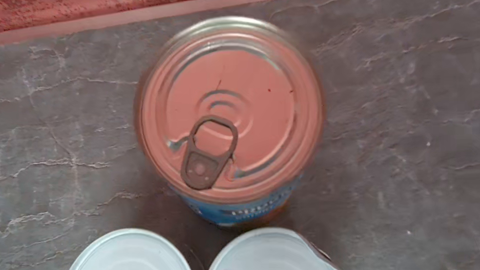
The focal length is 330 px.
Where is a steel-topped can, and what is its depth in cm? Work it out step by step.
Pixel: (230, 95)
Opposite edges: (166, 43), (297, 182)
Apparent span = sqrt((297 - 166)^2 + (182 - 43)^2) = 191 px
Real span ≈ 8.6 cm
Depth = focal length * real span / apparent span = 330 * 8.6 / 191 = 14.9 cm
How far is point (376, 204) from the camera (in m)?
0.23
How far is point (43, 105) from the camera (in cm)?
29.3
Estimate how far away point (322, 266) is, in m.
0.16
